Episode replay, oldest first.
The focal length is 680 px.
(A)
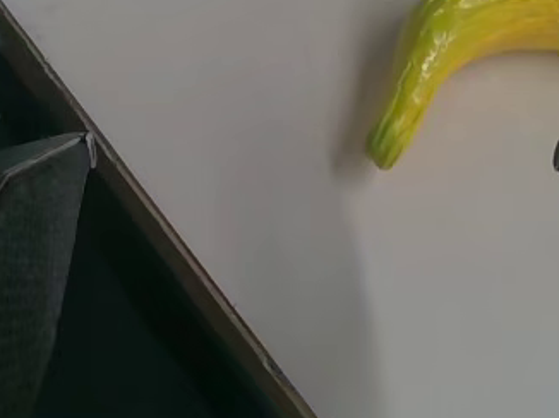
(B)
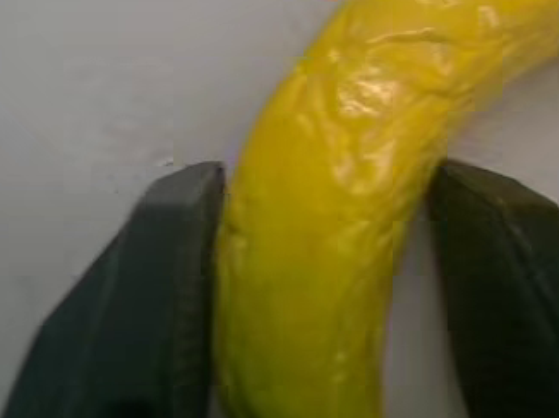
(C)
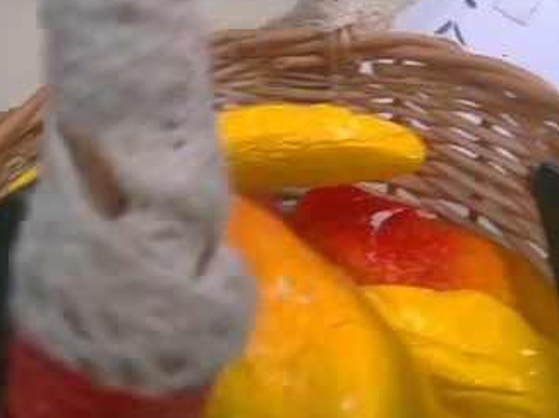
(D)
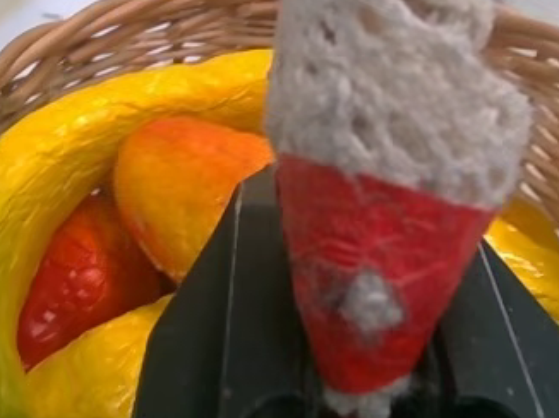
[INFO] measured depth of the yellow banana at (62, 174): 7.1 inches.
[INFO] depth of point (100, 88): 7.4 inches.
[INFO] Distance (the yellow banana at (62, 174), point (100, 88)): 1.1 inches.
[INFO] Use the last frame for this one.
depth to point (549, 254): 6.9 inches.
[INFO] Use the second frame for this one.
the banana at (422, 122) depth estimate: 2.9 inches.
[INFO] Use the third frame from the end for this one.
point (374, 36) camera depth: 3.0 inches.
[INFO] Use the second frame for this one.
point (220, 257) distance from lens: 3.0 inches.
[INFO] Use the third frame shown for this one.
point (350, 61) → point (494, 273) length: 3.3 inches.
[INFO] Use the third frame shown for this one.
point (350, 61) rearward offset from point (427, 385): 2.8 inches.
